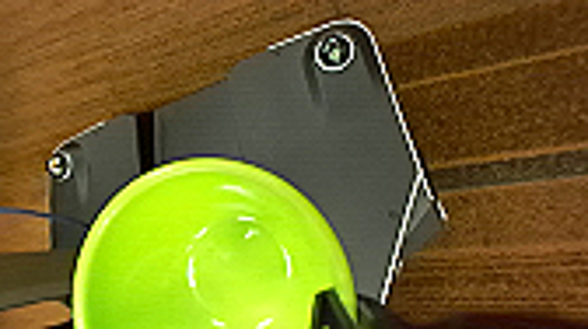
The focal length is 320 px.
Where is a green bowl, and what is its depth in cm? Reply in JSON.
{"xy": [215, 250], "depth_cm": 16.7}
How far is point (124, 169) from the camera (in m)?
0.545
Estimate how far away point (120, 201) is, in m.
0.155
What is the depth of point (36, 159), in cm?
100.1
